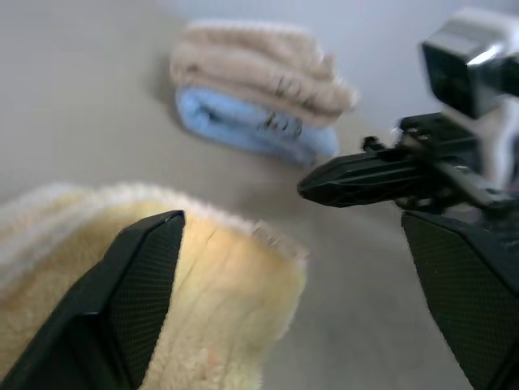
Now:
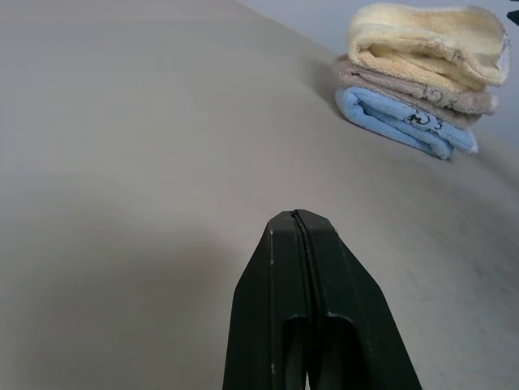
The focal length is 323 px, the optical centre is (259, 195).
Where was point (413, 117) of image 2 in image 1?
[270, 122]
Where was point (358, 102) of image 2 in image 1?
[202, 108]
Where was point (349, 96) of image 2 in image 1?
[189, 102]
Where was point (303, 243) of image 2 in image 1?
on the gripper
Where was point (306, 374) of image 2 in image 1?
on the gripper
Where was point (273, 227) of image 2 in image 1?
on the gripper
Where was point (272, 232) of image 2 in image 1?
on the gripper
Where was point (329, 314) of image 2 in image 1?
on the gripper
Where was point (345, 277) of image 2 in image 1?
on the gripper
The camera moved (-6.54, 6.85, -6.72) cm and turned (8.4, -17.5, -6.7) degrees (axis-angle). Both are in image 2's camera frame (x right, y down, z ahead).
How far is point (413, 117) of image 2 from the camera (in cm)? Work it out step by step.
Match in image 1: (270, 122)
Lens distortion: small
Without the rotation = (270, 122) rotated by (-8.4, 17.5, 6.7) degrees = (378, 176)
Parallax in y = 176 − 117 = 59 px
Pixels from centre = 176 − 195 = -19 px
Depth = (focal length × move down − pixels from centre × move ahead) ÷ parallax = (323 × 6.85 − (-19) × (-6.72)) ÷ 59 = (2212.55 − 127.68) ÷ 59 = 2084.87 ÷ 59 = 35.3 cm
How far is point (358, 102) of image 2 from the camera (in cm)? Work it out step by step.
Match in image 1: (202, 108)
Lens distortion: small
Without the rotation = (202, 108) rotated by (-8.4, 17.5, 6.7) degrees = (309, 157)
Parallax in y = 157 − 102 = 55 px
Pixels from centre = 157 − 195 = -38 px
Depth = (focal length × move down − pixels from centre × move ahead) ÷ parallax = (323 × 6.85 − (-38) × (-6.72)) ÷ 55 = (2212.55 − 255.36) ÷ 55 = 1957.19 ÷ 55 = 35.6 cm
